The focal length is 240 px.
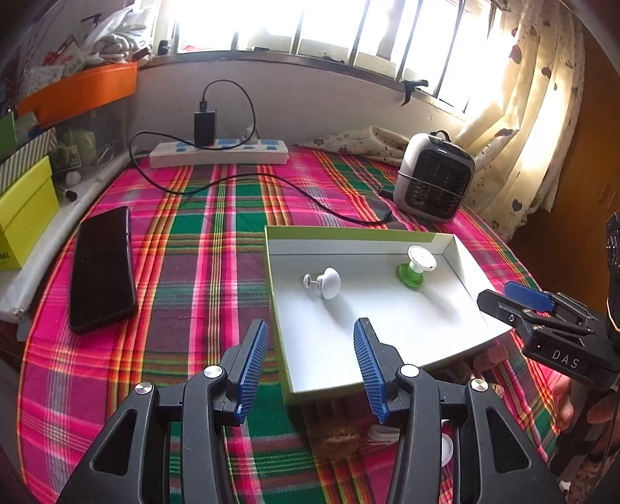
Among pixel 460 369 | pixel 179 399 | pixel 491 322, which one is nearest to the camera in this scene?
pixel 179 399

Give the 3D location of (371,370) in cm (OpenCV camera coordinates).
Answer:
(2.3, 4.5, 8.2)

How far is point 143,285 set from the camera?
0.180 meters

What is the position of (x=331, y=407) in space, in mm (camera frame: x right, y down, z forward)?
(15, 105, 140)

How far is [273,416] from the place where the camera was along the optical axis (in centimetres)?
12.9

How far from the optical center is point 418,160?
12.13 inches

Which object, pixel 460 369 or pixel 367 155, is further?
pixel 367 155

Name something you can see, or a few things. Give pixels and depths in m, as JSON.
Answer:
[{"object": "grey heater", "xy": [432, 176], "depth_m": 0.316}, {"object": "white mushroom-shaped knob", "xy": [326, 283], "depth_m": 0.196}, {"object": "black phone", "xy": [102, 271], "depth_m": 0.165}]

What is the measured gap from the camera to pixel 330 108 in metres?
0.510

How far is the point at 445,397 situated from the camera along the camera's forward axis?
6.2 centimetres

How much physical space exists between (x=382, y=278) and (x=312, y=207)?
13.7 centimetres

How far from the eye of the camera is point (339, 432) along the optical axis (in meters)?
0.108

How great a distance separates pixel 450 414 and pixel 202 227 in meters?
0.268

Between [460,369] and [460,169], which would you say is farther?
[460,169]

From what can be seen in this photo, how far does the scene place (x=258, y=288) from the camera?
0.670ft

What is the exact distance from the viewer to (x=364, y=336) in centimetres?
9.9

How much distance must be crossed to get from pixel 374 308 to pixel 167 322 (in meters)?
0.177

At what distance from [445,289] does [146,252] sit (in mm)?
328
